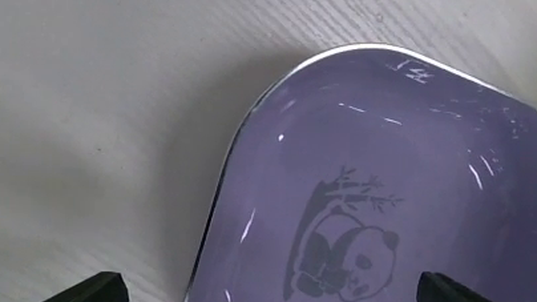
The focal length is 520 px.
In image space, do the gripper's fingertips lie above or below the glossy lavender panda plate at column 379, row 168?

The gripper's fingertips appear below the glossy lavender panda plate at column 379, row 168 in the frame.

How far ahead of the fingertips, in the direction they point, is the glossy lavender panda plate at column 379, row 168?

It's 6.4 cm.

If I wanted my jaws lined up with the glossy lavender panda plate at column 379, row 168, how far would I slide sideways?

That's 4.1 cm right.

